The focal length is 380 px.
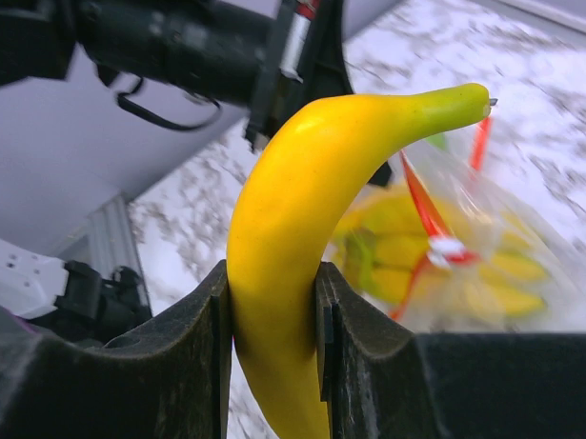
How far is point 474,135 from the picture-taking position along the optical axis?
48.8 centimetres

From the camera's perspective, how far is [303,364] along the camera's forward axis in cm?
12.7

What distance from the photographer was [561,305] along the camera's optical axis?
358 mm

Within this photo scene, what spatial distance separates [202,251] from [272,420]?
46.6 centimetres

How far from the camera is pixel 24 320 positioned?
45.6cm

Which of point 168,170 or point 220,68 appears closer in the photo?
point 220,68

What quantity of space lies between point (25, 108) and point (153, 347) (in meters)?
0.671

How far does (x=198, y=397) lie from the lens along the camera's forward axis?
0.260ft

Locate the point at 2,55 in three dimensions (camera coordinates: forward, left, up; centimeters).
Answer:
(19.4, 15.2, 8.5)

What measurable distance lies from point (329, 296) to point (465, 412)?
2.82 inches

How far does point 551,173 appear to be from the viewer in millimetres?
423

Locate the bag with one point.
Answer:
[445,248]

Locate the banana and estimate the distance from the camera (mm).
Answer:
[312,238], 110 mm

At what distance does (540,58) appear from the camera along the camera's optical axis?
1.661ft

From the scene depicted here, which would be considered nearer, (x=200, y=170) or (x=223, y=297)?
(x=223, y=297)

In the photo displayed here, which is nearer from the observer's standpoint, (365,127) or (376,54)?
(365,127)

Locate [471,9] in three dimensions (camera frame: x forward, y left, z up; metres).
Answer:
(0.607, -0.292, 0.343)

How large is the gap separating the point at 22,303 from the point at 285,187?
0.453 metres

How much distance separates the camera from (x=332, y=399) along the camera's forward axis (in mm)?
96
